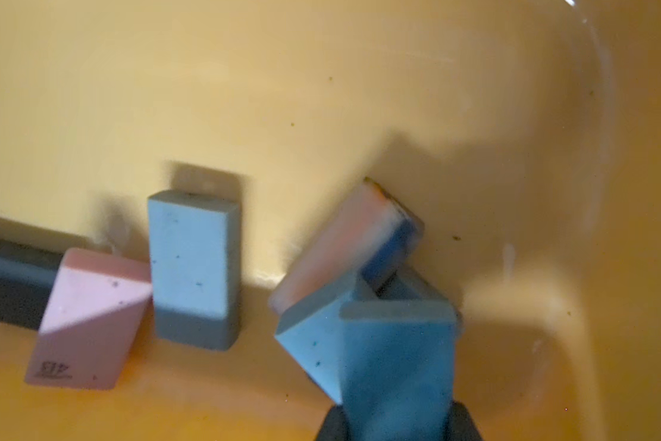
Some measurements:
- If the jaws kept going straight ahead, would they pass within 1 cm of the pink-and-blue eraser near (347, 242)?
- No.
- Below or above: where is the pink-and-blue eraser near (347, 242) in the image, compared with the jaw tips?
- Above.
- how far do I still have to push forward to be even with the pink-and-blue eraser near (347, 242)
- 0.029 m.
